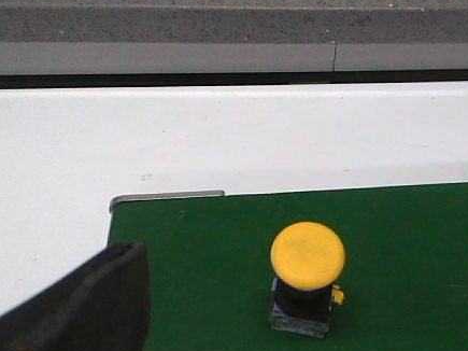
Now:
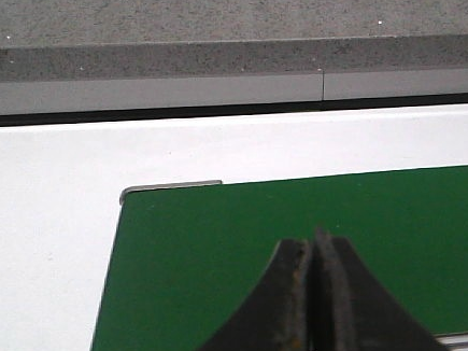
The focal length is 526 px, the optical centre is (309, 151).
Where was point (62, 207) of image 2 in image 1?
[45, 196]
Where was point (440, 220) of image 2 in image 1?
[466, 252]
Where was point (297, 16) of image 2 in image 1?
out of view
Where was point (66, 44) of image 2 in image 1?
[42, 4]
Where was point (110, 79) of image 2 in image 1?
[94, 43]
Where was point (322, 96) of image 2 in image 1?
[333, 67]
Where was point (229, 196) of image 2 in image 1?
[232, 211]
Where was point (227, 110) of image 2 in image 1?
[227, 79]
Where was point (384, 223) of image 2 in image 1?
[404, 254]
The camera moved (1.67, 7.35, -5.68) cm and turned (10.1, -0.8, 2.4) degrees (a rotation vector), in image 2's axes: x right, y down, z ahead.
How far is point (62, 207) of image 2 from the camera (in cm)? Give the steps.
Same point in image 1: (45, 196)
Lens distortion: small
Corrected for the turn = (45, 196) rotated by (-10.1, 0.8, -2.4) degrees = (50, 303)
Disparity in y = 303 - 207 = 96 px
Pixels from centre = 303 - 151 = 152 px
Depth = (focal length * move down - pixels from centre * move ahead) / disparity = (526 * 7.35 - 152 * (-5.68)) / 96 = (3866.1 - (-863.36)) / 96 = 4729.46 / 96 = 49.3 cm
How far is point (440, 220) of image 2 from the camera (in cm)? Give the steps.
Same point in image 1: (466, 252)
Lens distortion: small
Corrected for the turn = (466, 252) rotated by (-10.1, 0.8, -2.4) degrees = (489, 346)
Disparity in y = 346 - 220 = 126 px
Pixels from centre = 346 - 151 = 195 px
Depth = (focal length * move down - pixels from centre * move ahead) / disparity = (526 * 7.35 - 195 * (-5.68)) / 126 = (3866.1 - (-1107.6)) / 126 = 4973.7 / 126 = 39.5 cm
